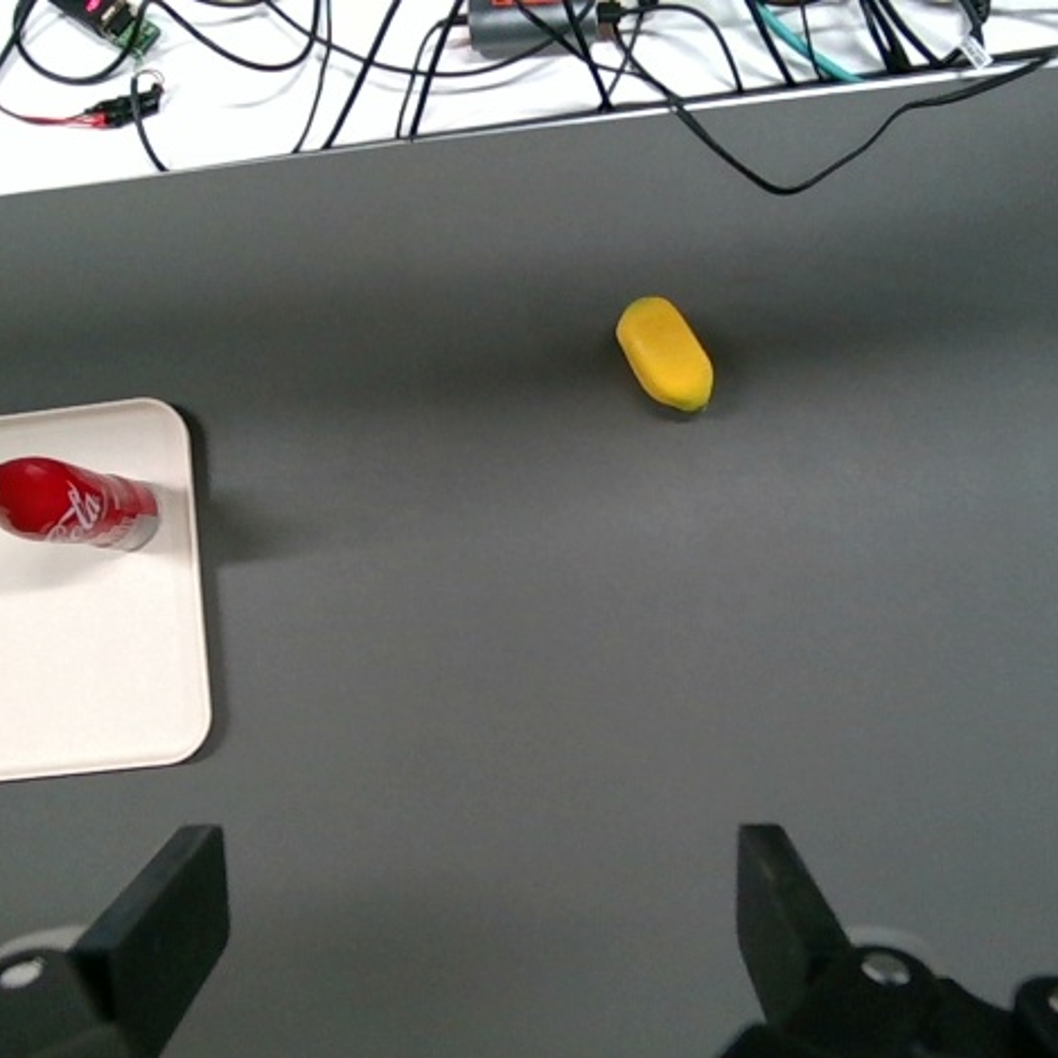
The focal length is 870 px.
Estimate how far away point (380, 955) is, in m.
0.612
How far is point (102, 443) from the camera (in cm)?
64.5
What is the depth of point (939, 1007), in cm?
9.0
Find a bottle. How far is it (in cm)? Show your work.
Location: (32, 497)
Opposite edges: (36, 540), (44, 459)
Size in pixels = √((44 - 36)² + (540 - 459)²) = 81 px
Real size ≈ 4.9 cm
Distance = focal length × real size / size in pixels = 870 × 4.9 / 81 = 52.6 cm
